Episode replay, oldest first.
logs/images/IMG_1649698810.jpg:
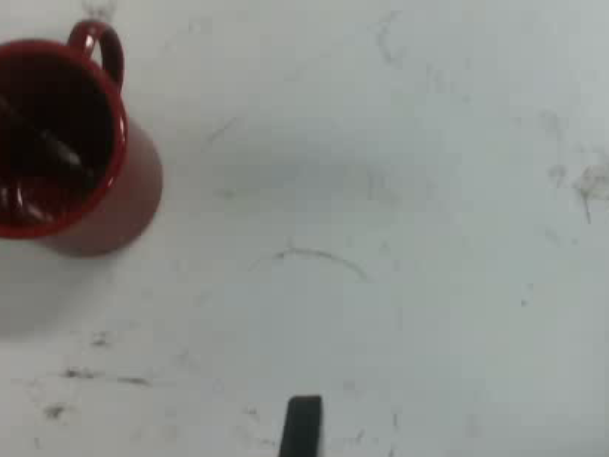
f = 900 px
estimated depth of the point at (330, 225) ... 21 inches
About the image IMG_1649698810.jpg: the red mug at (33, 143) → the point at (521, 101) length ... 11 inches
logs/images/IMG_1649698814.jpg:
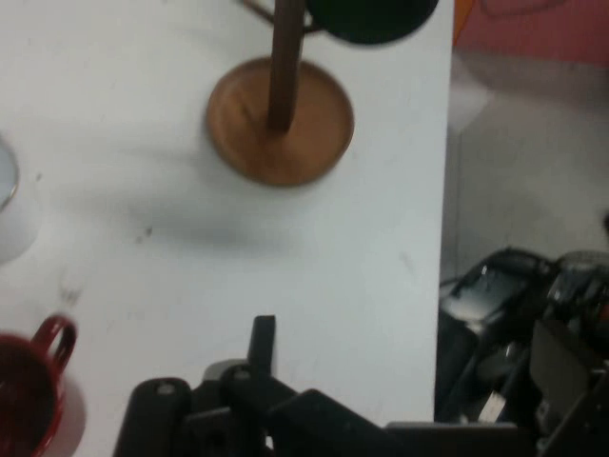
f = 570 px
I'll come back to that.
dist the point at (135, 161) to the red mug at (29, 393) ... 9 inches
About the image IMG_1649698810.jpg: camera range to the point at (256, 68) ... 21 inches
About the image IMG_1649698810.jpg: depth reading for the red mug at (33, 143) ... 21 inches
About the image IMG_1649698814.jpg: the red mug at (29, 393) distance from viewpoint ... 19 inches
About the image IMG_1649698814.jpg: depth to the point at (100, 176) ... 22 inches
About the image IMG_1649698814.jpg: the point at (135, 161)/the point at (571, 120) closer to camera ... The point at (135, 161)
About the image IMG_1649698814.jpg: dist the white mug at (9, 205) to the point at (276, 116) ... 10 inches
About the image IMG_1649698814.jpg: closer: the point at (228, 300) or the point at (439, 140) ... The point at (228, 300)
